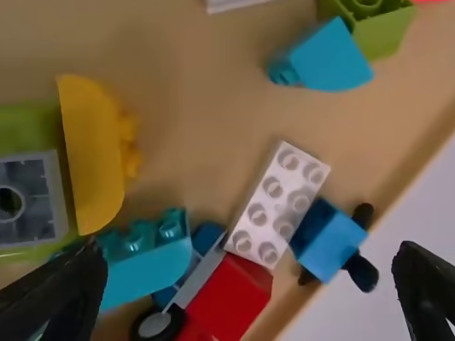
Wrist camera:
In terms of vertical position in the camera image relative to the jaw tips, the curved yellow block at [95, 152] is further up.
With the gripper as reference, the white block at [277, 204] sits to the right.
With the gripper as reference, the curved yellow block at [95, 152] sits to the left.
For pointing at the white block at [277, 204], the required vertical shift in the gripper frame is down.
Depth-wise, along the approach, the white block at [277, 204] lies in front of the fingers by 7.1 centimetres.
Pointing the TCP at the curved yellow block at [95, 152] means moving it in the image up.
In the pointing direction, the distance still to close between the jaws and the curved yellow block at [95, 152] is 4.4 centimetres.
